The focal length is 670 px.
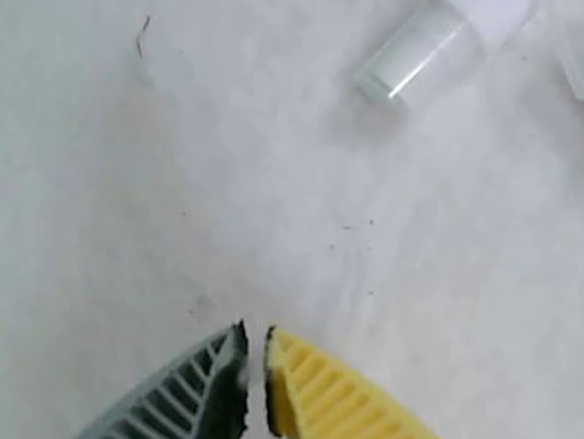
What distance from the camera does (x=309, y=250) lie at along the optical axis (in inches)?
6.80

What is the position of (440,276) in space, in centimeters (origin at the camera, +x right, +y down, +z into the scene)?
(3.6, 1.4, 16.3)

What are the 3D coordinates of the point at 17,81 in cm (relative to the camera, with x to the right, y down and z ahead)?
(-8.7, -4.4, 21.4)

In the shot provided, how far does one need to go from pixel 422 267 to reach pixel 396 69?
0.173 ft

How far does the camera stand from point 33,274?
0.191 meters

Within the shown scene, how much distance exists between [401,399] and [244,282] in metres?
0.049

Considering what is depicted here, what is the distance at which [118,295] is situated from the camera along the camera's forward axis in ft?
0.599

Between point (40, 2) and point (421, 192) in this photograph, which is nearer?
point (421, 192)

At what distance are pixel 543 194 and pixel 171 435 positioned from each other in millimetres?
106

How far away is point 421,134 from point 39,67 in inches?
4.85

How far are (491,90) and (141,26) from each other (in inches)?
4.22

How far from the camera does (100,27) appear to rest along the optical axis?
0.213 m

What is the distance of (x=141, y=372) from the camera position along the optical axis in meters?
0.174

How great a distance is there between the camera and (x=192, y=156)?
190 mm

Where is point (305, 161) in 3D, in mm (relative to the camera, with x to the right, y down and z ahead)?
(4, -16, 180)

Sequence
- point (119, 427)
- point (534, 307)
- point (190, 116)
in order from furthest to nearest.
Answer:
point (190, 116), point (534, 307), point (119, 427)

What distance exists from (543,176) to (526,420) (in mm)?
57

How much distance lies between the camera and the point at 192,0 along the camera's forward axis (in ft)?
0.681

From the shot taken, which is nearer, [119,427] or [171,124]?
[119,427]

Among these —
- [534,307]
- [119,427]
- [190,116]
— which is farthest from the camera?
[190,116]

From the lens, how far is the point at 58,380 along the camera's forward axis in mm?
179

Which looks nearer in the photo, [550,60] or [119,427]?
[119,427]

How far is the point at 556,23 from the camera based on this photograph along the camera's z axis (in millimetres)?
174
